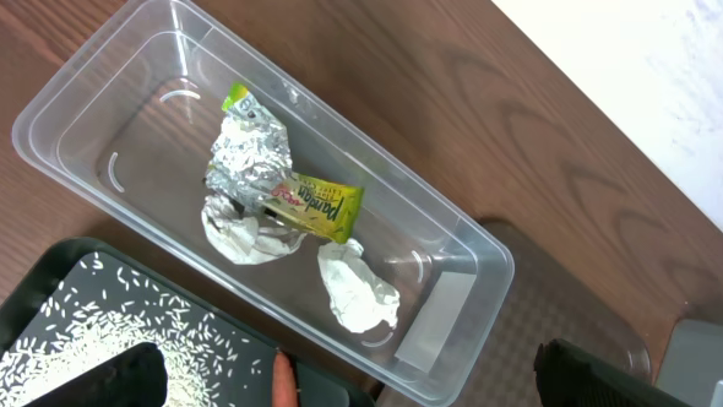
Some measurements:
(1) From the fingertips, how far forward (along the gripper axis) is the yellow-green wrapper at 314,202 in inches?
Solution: 8.9
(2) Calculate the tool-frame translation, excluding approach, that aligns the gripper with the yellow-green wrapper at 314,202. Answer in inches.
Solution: left 1.1; down 2.2
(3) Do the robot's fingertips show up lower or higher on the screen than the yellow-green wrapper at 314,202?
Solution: lower
